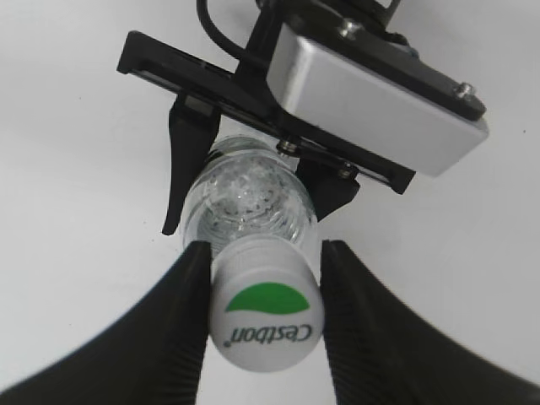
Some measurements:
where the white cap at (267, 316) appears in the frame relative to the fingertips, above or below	below
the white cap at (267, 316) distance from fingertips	0.021 m
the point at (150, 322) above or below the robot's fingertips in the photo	below
